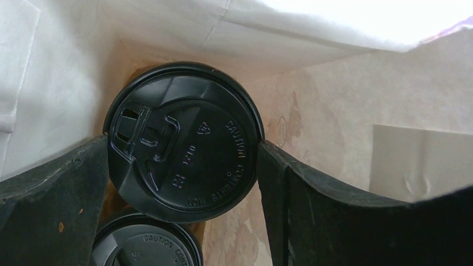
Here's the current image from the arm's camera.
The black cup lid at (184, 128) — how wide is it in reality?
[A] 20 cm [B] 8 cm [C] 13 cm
B
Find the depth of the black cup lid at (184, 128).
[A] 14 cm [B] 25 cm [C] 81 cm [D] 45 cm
A
